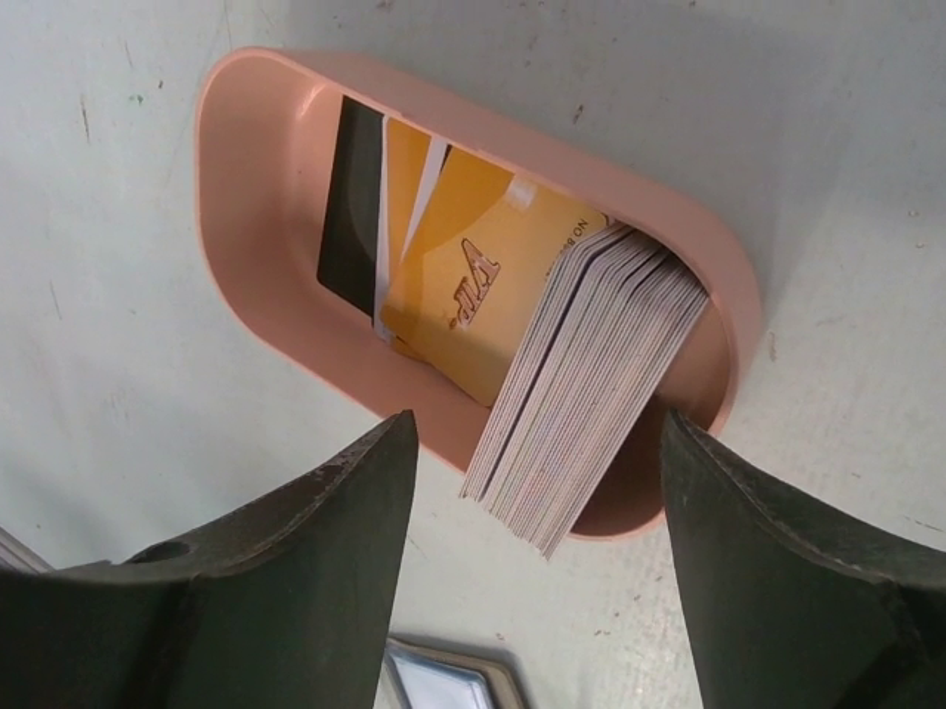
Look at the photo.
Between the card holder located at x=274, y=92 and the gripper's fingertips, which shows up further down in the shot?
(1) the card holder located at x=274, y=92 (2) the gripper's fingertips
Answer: 2
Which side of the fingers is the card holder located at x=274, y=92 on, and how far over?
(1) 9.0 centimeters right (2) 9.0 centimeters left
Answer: 2
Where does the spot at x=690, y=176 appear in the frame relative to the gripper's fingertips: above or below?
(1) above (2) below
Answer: 1
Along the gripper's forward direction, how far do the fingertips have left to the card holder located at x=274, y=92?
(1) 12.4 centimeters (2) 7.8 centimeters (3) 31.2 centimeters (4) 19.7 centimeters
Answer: 1
